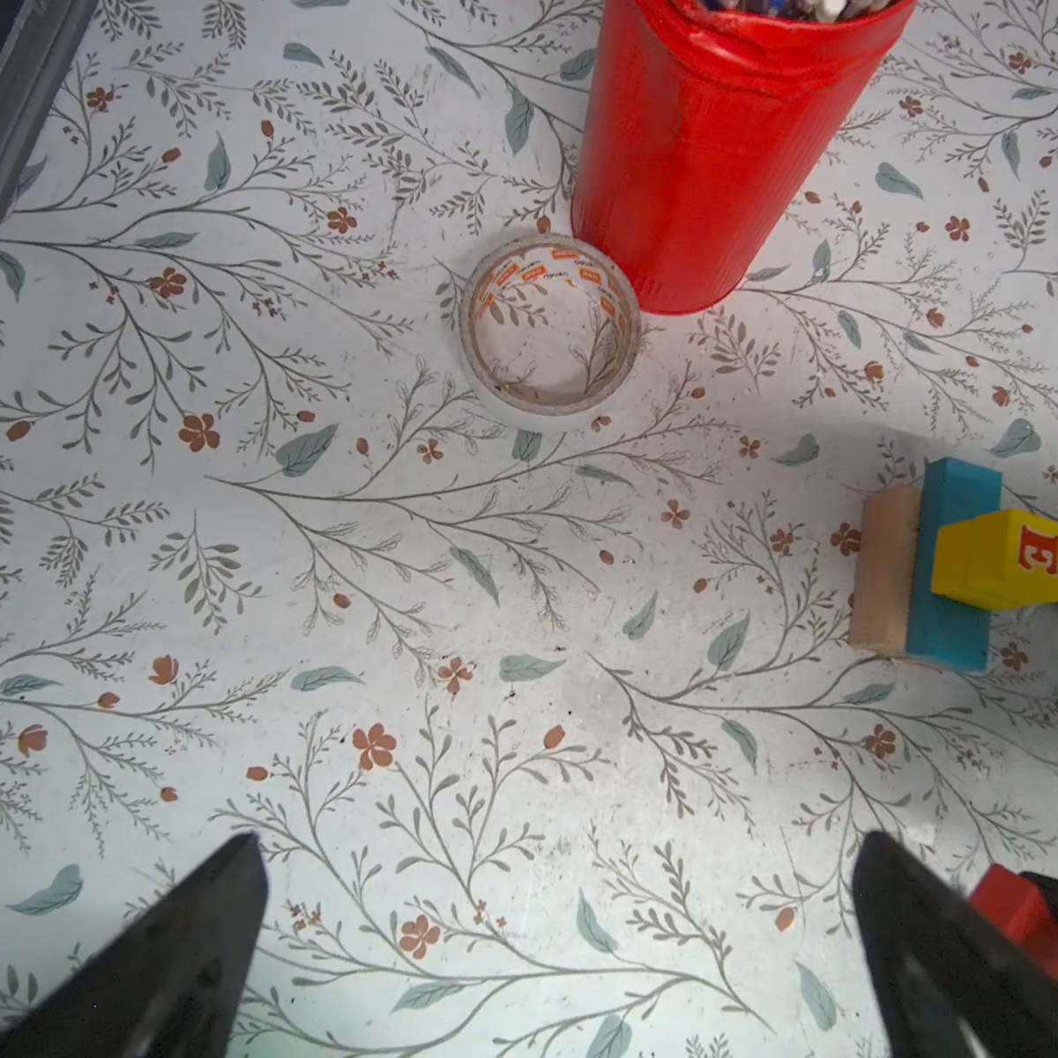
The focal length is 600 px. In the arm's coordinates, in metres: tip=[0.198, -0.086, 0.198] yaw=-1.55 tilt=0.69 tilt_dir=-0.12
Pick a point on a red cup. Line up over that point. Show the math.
Red cup: at (725, 97)
Where the gripper would land: (506, 740)
Gap right in the picture ≈ 0.067 m
Gap up in the picture ≈ 0.207 m
Picture right, in the arm's axes = (cos(yaw), sin(yaw)) = (cos(-1.55), sin(-1.55)) = (0.021, -1.000)
Picture up, in the arm's axes = (-sin(yaw), cos(yaw)) = (1.000, 0.021)
Move = gap right × picture right + gap up × picture up = 0.067 × (0.021, -1.000) + 0.207 × (1.000, 0.021) = (0.208, -0.063) m
Target = tip + move = (0.198, -0.086) + (0.208, -0.063) = (0.406, -0.149) m
Distance to move = √(0.208² + (-0.063)²) = 0.217 m
Lined up to begin with (within 0.02 m)? 0.217 ≥ 0.02, so no
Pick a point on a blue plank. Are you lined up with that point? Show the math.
Blue plank: at (959, 487)
Where the gripper would land: (506, 740)
Gap right in the picture ≈ 0.210 m
Gap up in the picture ≈ 0.107 m
Picture right, in the arm's axes = (cos(yaw), sin(yaw)) = (cos(-1.55), sin(-1.55)) = (0.021, -1.000)
Picture up, in the arm's axes = (-sin(yaw), cos(yaw)) = (1.000, 0.021)
Move = gap right × picture right + gap up × picture up = 0.210 × (0.021, -1.000) + 0.107 × (1.000, 0.021) = (0.111, -0.208) m
Target = tip + move = (0.198, -0.086) + (0.111, -0.208) = (0.309, -0.294) m
Distance to move = √(0.111² + (-0.208)²) = 0.236 m
Lined up (within 0.02 m)? 0.236 ≥ 0.02, so no
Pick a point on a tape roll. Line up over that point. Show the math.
Tape roll: at (554, 324)
Where the gripper would land: (506, 740)
Gap right in the picture ≈ 0.024 m
Gap up in the picture ≈ 0.199 m
Picture right, in the arm's axes = (cos(yaw), sin(yaw)) = (cos(-1.55), sin(-1.55)) = (0.021, -1.000)
Picture up, in the arm's axes = (-sin(yaw), cos(yaw)) = (1.000, 0.021)
Move = gap right × picture right + gap up × picture up = 0.024 × (0.021, -1.000) + 0.199 × (1.000, 0.021) = (0.200, -0.020) m
Target = tip + move = (0.198, -0.086) + (0.200, -0.020) = (0.398, -0.106) m
Distance to move = √(0.200² + (-0.020)²) = 0.201 m
Lined up to begin with (within 0.02 m)? 0.201 ≥ 0.02, so no
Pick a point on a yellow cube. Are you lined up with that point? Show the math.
Yellow cube: at (1001, 556)
Where the gripper would land: (506, 740)
Gap right in the picture ≈ 0.191 m
Gap up in the picture ≈ 0.069 m
Picture right, in the arm's axes = (cos(yaw), sin(yaw)) = (cos(-1.55), sin(-1.55)) = (0.021, -1.000)
Picture up, in the arm's axes = (-sin(yaw), cos(yaw)) = (1.000, 0.021)
Move = gap right × picture right + gap up × picture up = 0.191 × (0.021, -1.000) + 0.069 × (1.000, 0.021) = (0.073, -0.190) m
Target = tip + move = (0.198, -0.086) + (0.073, -0.190) = (0.271, -0.276) m
Distance to move = √(0.073² + (-0.190)²) = 0.204 m
Lined up (within 0.02 m)? 0.204 ≥ 0.02, so no
